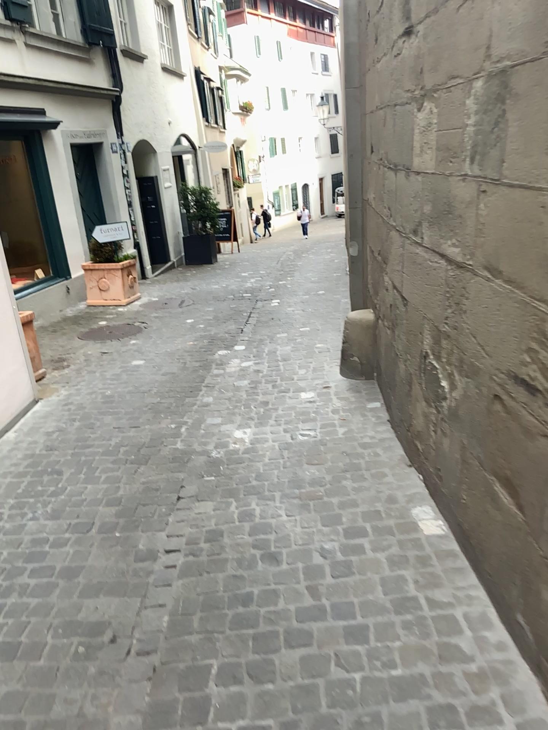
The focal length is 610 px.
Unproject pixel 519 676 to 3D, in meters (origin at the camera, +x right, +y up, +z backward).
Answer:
(0.71, -0.92, -1.75)

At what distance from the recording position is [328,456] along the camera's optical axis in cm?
323

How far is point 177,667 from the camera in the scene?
6.43ft

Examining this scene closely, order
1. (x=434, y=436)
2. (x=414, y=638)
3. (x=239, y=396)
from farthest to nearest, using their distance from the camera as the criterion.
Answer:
(x=239, y=396) → (x=434, y=436) → (x=414, y=638)

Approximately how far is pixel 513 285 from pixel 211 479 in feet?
6.26

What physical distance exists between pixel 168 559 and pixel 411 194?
6.32 ft

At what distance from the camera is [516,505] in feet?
5.93

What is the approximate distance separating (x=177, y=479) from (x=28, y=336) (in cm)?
197

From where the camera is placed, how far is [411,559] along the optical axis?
7.60 ft

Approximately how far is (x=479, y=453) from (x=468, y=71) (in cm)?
126

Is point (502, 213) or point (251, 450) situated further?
point (251, 450)

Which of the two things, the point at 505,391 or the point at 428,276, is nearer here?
the point at 505,391

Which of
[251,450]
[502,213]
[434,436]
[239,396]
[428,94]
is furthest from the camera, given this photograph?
[239,396]

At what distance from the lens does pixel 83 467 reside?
3.33 meters

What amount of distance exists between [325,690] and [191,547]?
0.94 m

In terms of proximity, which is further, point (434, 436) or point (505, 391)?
point (434, 436)

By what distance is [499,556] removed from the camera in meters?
1.89

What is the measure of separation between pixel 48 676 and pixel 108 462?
150cm

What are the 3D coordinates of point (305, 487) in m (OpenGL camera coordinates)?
(0.16, -0.63, -2.94)

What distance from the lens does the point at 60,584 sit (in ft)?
7.87

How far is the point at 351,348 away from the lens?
175 inches

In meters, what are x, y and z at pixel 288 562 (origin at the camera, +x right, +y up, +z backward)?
(0.06, -0.81, -2.41)

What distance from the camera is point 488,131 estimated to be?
185cm
